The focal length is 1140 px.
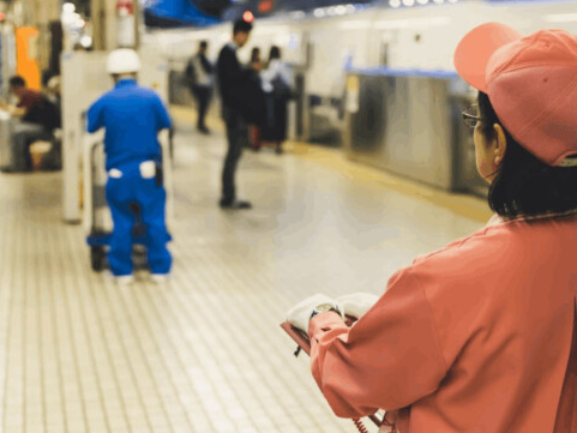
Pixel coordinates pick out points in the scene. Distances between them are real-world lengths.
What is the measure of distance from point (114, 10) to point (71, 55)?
0.55 m

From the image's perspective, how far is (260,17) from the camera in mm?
30842

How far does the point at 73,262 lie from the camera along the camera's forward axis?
9.02 metres

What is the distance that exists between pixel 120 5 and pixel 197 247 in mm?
2125

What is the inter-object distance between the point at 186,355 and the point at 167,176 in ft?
9.91

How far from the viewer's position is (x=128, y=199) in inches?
313

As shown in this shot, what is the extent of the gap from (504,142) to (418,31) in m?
15.6

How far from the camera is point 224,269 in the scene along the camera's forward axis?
28.2 feet

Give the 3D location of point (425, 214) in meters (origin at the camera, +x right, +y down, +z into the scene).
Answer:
(1.34, -0.02, 11.24)

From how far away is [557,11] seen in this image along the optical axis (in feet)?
38.4

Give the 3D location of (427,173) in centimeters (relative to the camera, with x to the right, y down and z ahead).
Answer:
(164, -51, 1351)

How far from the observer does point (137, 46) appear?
32.1ft

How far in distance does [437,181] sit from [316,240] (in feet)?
12.3

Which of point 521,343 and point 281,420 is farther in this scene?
point 281,420

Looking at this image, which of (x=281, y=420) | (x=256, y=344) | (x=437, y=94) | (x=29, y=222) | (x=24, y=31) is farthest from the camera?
(x=24, y=31)

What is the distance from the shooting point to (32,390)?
5.58m

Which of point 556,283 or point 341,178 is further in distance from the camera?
point 341,178

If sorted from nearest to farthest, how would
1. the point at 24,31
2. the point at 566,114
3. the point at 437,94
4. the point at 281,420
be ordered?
the point at 566,114
the point at 281,420
the point at 437,94
the point at 24,31

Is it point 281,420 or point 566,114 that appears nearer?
point 566,114

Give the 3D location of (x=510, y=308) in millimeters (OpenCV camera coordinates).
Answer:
(316, 132, 1628)

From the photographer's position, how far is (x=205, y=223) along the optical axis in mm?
10867

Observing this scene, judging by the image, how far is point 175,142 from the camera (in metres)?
20.3

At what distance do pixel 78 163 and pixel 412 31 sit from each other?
791cm
